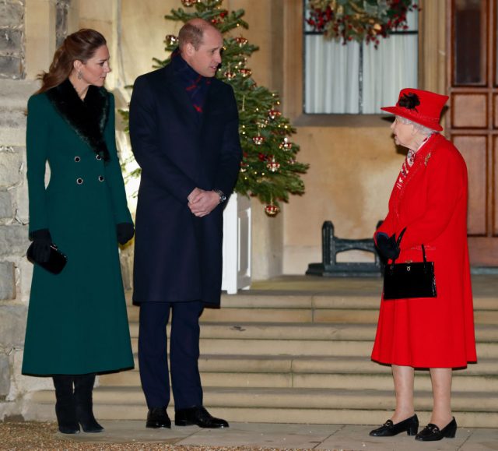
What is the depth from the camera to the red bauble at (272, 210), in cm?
1828.1
